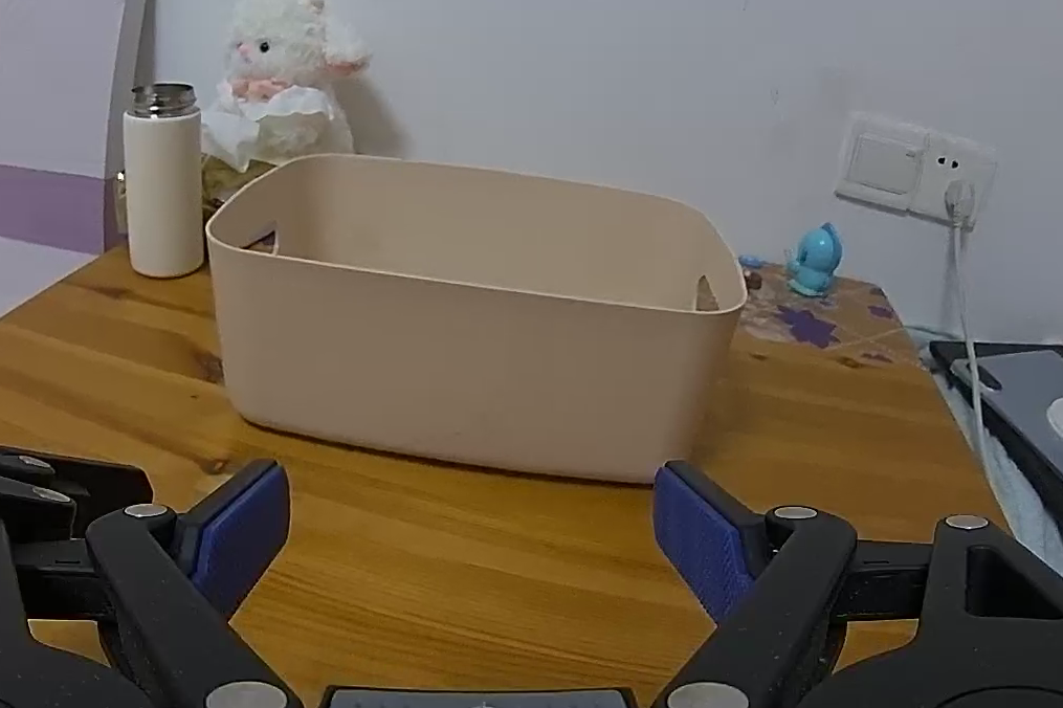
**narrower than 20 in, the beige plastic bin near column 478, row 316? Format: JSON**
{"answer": true}

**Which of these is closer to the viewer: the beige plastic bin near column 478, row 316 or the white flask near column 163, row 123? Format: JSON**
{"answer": "beige plastic bin"}

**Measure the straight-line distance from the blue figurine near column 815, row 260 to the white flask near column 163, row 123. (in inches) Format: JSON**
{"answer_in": 23.6}

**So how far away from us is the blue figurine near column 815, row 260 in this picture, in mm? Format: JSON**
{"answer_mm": 714}

